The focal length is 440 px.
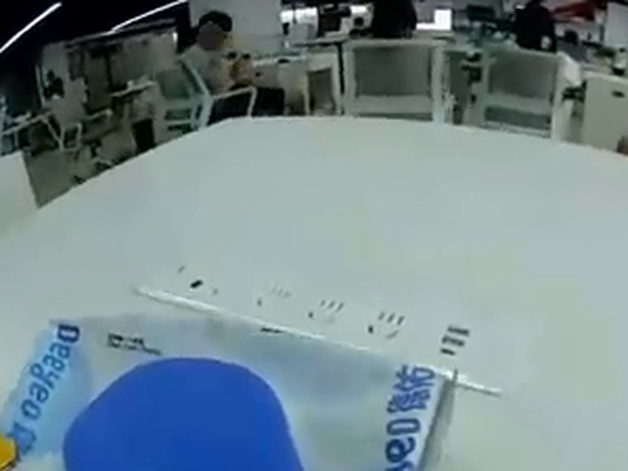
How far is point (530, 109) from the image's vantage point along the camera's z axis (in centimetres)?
236.6

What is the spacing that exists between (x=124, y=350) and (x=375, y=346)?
0.469 feet

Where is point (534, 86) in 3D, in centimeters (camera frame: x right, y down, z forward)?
(123.1, -94.6, 230.0)

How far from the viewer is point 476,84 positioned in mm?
2536

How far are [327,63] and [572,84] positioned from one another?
6.527 feet

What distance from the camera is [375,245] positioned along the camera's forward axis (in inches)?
14.51

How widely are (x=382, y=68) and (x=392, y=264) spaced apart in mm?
2265

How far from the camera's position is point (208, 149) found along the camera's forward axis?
782 millimetres

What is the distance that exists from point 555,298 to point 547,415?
114 millimetres

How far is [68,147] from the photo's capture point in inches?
159.88

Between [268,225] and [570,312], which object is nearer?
[570,312]

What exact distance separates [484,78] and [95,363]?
2.747 m

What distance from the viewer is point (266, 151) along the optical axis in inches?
27.47

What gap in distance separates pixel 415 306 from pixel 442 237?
10.7 centimetres

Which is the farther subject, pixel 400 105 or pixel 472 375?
pixel 400 105

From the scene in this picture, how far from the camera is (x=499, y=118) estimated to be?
2495mm

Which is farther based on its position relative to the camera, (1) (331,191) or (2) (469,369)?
(1) (331,191)

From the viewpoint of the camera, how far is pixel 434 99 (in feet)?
7.709

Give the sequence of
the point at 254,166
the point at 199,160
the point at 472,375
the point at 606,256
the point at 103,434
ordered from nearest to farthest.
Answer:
the point at 103,434 < the point at 472,375 < the point at 606,256 < the point at 254,166 < the point at 199,160

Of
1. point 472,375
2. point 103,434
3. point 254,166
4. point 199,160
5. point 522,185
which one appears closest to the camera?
point 103,434

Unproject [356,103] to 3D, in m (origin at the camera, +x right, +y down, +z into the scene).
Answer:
(0.225, -0.780, 2.523)

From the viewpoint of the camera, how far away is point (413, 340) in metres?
0.255

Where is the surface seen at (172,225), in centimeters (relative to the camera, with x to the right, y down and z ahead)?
(-15.5, -1.7, 47.4)
